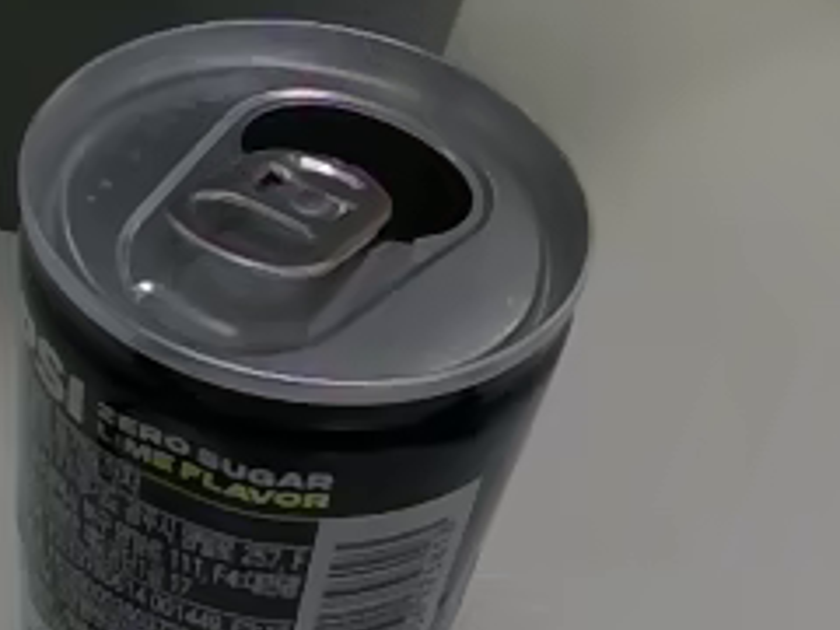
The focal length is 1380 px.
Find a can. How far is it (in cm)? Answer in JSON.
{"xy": [281, 358], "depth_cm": 11.3}
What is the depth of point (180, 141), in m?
0.131
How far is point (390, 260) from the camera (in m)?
0.124
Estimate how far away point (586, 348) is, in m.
0.269
